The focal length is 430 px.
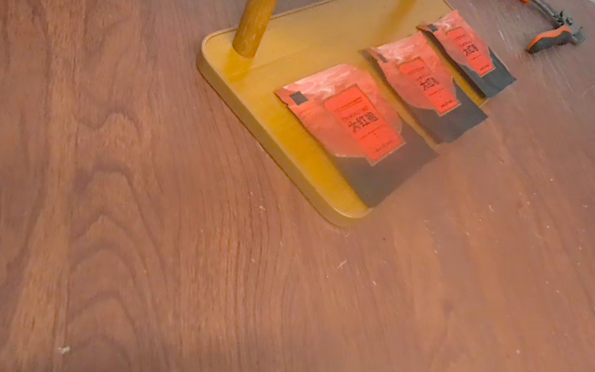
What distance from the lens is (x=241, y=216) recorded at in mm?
223

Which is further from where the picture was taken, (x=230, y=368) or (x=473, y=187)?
(x=473, y=187)

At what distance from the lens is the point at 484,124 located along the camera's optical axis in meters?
0.372

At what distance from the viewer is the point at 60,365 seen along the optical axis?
0.157 m

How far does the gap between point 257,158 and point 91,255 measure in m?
0.100

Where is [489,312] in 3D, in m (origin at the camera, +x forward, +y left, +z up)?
(0.259, -0.120, -0.075)

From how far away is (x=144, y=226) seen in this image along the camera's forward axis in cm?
19.9

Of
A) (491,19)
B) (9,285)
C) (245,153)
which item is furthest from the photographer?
(491,19)

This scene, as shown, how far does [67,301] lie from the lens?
0.169m

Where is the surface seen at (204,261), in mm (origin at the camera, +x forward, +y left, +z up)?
(201, 43, -34)

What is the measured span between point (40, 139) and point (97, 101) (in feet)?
0.113

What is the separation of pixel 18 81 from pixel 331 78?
173 mm

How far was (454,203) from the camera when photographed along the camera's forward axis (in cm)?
29.9

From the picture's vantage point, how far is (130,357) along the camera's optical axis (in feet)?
0.547

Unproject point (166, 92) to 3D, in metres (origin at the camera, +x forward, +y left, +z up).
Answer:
(0.245, 0.072, 0.047)

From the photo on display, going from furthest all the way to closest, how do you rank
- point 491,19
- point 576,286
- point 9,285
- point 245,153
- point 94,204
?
point 491,19 > point 576,286 > point 245,153 > point 94,204 > point 9,285

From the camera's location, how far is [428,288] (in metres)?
0.249

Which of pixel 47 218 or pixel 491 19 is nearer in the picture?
pixel 47 218

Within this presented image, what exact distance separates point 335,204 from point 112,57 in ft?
0.465

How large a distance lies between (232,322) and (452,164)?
0.684ft

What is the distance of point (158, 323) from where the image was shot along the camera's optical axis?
0.178 metres

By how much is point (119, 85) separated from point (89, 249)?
3.56 inches

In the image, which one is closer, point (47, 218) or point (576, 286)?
point (47, 218)
